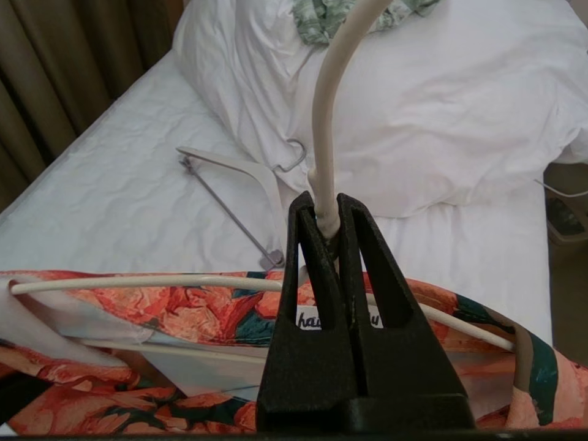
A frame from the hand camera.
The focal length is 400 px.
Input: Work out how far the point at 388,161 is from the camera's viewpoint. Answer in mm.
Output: 844
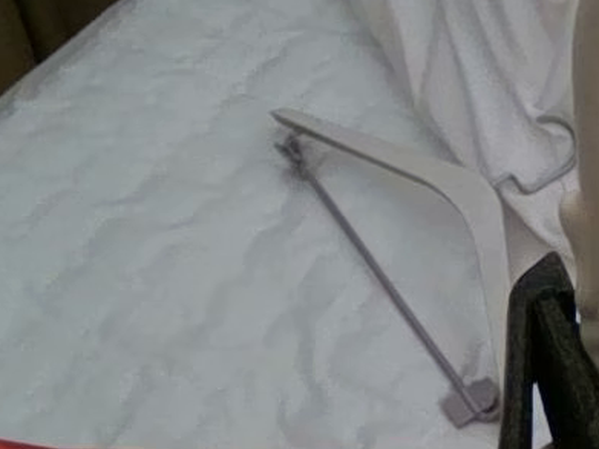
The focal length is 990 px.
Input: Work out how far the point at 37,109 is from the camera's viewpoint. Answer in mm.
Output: 1135
